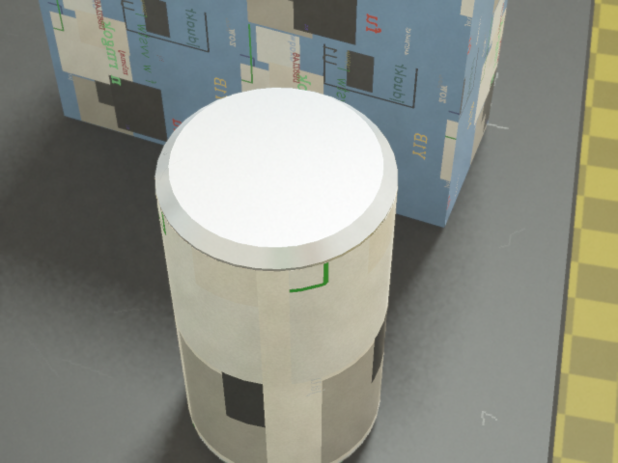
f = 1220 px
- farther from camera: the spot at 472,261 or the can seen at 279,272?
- the spot at 472,261
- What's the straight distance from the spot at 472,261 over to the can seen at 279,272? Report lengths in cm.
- 16.5 cm
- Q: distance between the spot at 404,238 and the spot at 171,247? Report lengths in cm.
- 15.7 cm
